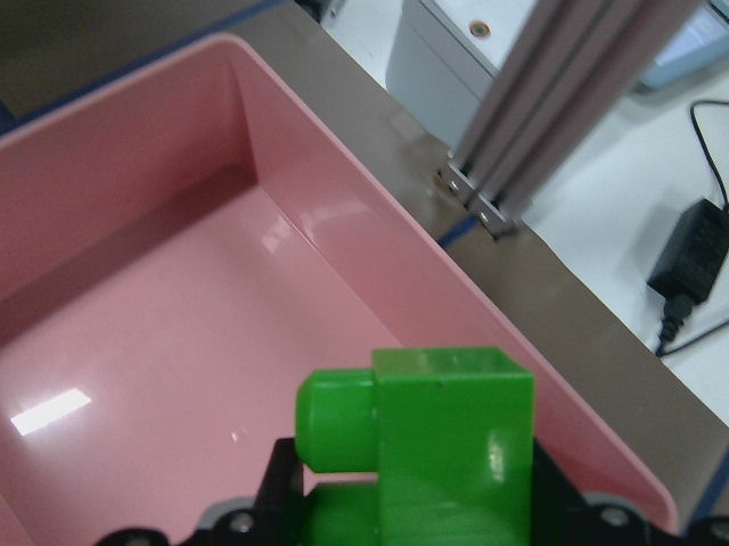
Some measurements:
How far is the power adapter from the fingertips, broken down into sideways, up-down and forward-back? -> 11.0 inches to the right, 1.1 inches up and 12.8 inches forward in the hand's frame.
